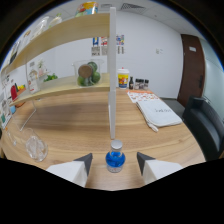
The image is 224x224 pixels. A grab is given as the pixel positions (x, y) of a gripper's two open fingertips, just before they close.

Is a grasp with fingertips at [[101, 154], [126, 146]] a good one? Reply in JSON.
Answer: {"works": true}

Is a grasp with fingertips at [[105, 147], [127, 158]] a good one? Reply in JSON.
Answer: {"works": true}

